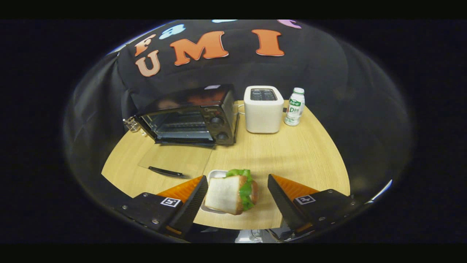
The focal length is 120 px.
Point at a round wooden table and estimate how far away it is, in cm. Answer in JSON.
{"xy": [303, 157], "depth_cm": 32.5}
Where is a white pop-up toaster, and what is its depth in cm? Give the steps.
Location: (263, 109)
Opposite edges: (244, 109), (283, 109)
Size in the image = 283 − 244 = 39 px
Actual size ≈ 11.8 cm
Depth = focal length × actual size ÷ size in the image = 120 × 11.8 ÷ 39 = 36.3 cm
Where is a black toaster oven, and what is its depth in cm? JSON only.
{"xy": [193, 117], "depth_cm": 46.8}
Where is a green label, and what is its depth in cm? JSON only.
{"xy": [295, 103], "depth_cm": 36.5}
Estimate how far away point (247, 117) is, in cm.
37.7
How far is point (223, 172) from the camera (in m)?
0.297
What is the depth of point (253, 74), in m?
0.583
